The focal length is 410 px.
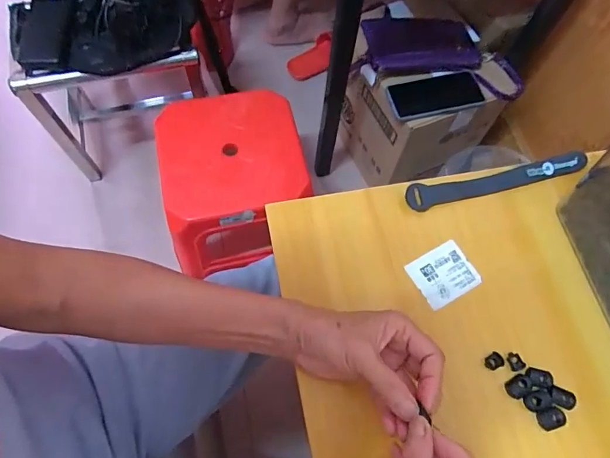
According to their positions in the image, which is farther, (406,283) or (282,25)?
(282,25)

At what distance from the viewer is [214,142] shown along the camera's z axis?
0.724m

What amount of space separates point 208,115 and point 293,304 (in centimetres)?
51.4

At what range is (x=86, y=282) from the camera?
1.047 ft

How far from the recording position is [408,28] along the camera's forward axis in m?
0.777

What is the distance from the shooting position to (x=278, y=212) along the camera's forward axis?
41.0 cm

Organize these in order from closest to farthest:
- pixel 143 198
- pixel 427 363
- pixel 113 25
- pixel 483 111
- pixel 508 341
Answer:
1. pixel 427 363
2. pixel 508 341
3. pixel 113 25
4. pixel 483 111
5. pixel 143 198

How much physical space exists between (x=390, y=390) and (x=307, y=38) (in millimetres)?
1101

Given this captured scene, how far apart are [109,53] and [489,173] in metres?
0.653

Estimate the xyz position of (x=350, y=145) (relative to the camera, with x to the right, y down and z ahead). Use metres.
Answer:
(0.114, -0.208, 1.034)

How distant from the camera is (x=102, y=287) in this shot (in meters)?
0.321

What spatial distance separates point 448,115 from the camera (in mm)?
745

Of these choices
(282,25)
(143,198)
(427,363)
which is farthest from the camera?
(282,25)

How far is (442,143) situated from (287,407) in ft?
2.044

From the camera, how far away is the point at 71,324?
33.1cm

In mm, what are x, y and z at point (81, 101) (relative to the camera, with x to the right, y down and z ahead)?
(-542, -311, 1007)

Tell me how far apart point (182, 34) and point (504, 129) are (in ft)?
2.311

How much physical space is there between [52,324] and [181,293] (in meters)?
0.106

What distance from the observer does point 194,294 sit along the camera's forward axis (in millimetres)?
330

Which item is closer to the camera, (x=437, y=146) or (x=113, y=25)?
(x=113, y=25)

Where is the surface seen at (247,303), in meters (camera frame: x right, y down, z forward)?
(-0.046, 0.058, 0.327)

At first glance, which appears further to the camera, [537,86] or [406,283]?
[537,86]

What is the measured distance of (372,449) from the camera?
33.1 cm
